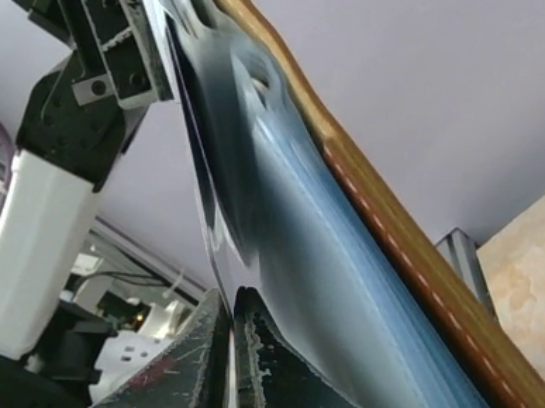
### Does the surface at (197, 7) or the surface at (0, 320) sit farther from the camera?
The surface at (0, 320).

### Does the surface at (242, 117) or the surface at (52, 109) sit farther from the camera?
The surface at (52, 109).

### Does the surface at (485, 180) or the surface at (352, 253) sit farther from the camera?
The surface at (485, 180).

### What's the depth to the surface at (341, 176)?
Roughly 92 mm.

### How far would I have to move to get from the surface at (485, 180) to the surface at (341, 176) in a straight line?
Roughly 670 mm.

